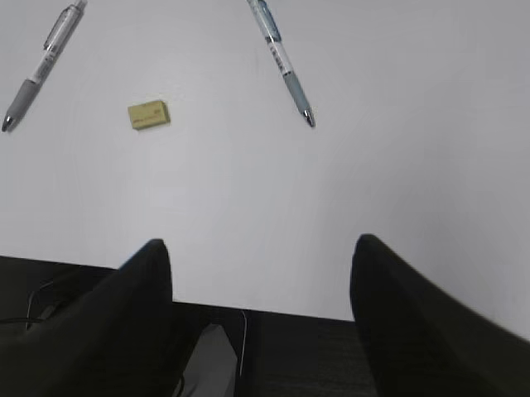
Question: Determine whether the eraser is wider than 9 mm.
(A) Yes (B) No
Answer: (A) Yes

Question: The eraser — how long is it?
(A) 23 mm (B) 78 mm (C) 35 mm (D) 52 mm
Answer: (C) 35 mm

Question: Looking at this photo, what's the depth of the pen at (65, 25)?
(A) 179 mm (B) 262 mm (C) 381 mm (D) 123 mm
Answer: (C) 381 mm

